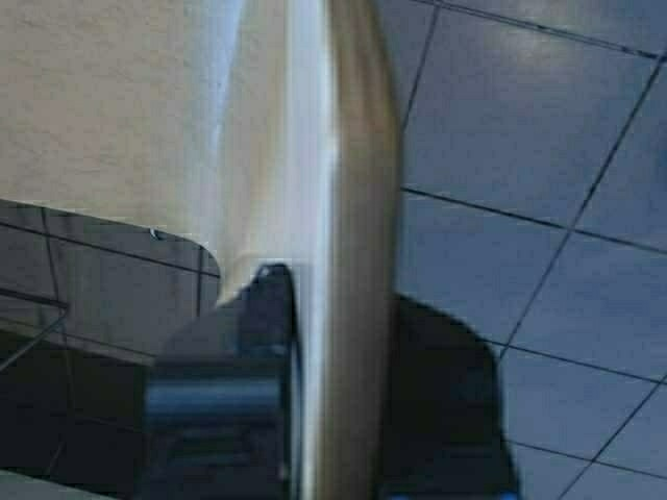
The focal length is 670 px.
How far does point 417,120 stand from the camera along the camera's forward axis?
3.088 feet

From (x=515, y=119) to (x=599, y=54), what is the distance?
134 mm

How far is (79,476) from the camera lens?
148.1 cm

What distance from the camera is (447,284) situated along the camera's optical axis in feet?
3.755

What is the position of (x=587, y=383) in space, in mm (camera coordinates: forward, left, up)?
(1264, -419, -280)

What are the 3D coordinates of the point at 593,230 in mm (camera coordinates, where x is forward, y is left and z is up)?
(1064, -362, 6)

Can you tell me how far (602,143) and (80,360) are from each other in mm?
1038

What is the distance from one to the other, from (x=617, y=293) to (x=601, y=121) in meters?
0.330

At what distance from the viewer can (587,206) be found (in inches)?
40.63

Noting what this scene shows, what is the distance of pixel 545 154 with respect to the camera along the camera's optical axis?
3.160 feet

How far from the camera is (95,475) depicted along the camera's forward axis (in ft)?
4.862

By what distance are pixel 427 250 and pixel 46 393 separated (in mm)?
876

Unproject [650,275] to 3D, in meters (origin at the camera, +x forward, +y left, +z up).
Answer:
(1.108, -0.472, -0.067)

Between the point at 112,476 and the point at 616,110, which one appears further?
the point at 112,476

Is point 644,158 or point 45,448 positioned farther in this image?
point 45,448

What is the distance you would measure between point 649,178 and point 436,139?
329 millimetres

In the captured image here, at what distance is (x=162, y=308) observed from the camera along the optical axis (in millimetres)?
1212

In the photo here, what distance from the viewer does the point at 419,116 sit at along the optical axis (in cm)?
93.7

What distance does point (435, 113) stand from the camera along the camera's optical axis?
93.2cm

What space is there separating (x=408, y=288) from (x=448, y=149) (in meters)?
0.286

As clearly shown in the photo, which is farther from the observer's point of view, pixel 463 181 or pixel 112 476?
pixel 112 476
